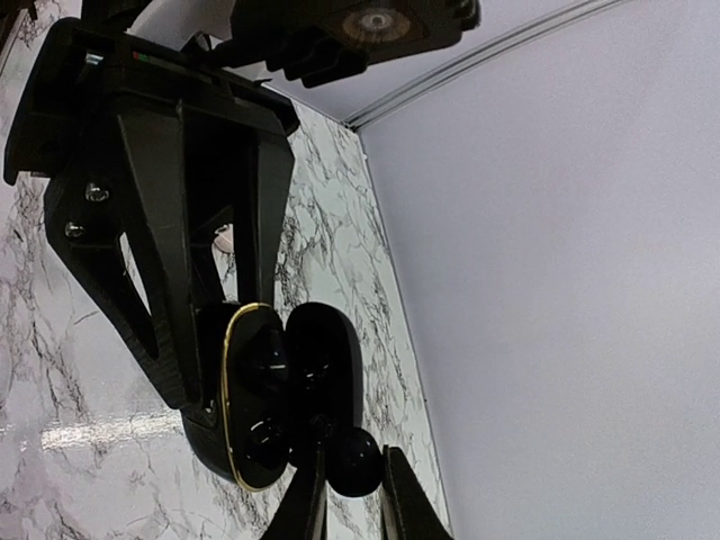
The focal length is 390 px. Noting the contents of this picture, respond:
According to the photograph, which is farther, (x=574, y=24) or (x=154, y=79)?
(x=574, y=24)

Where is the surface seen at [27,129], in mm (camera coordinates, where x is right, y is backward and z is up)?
(-87, -75, 37)

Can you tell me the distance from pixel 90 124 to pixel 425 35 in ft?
0.271

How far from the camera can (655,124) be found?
524 mm

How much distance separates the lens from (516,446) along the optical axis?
2.067 ft

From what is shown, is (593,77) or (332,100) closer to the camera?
(593,77)

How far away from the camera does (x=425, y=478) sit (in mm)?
634

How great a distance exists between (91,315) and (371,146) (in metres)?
0.727

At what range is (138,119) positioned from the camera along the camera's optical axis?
0.076 metres

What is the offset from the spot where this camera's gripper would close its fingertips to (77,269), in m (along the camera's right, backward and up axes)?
(-0.087, -0.008, 0.051)

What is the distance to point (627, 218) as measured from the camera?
55.6 cm

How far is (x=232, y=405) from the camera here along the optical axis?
89 millimetres

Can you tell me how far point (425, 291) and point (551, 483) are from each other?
1.509 ft

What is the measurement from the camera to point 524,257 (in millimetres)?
663

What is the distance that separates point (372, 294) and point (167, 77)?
0.612 metres

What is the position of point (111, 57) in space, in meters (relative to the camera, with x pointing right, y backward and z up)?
(-0.060, -0.074, 0.052)

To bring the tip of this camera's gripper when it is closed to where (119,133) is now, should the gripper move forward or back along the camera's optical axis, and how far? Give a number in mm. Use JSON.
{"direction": "back", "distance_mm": 21}

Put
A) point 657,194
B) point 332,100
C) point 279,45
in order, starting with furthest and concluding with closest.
1. point 332,100
2. point 657,194
3. point 279,45

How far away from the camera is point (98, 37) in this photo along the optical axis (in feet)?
0.235

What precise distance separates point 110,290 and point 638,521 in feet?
2.756

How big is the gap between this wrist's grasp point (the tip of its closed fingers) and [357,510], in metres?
0.474

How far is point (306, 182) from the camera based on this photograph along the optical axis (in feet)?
2.063

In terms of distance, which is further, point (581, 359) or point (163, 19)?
point (581, 359)

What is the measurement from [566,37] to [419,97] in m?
0.364

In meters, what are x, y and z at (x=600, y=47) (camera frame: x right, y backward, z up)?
(0.504, -0.582, 0.444)

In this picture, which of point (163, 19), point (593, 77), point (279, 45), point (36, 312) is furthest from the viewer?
point (593, 77)

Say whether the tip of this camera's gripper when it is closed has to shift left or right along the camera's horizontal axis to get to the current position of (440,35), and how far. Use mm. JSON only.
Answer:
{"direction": "right", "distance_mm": 19}
